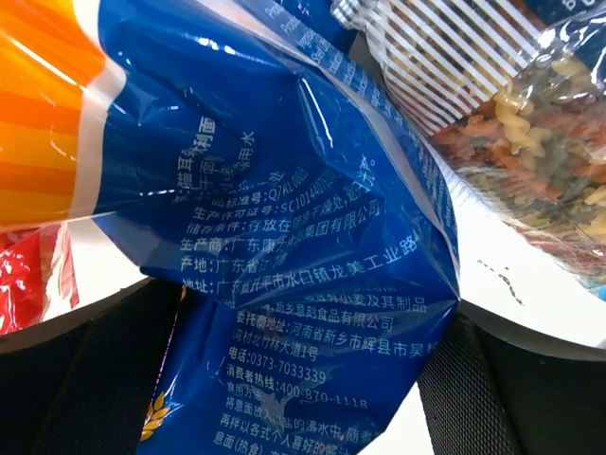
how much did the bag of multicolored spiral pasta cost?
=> i can't tell the price from this photo.
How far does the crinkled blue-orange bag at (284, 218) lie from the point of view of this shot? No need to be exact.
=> 88 millimeters
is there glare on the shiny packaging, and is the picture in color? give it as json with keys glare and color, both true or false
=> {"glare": true, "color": true}
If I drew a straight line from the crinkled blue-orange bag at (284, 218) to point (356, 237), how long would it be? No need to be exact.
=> 18 millimeters
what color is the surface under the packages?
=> white
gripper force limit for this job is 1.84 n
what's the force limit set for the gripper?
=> 1.84 n
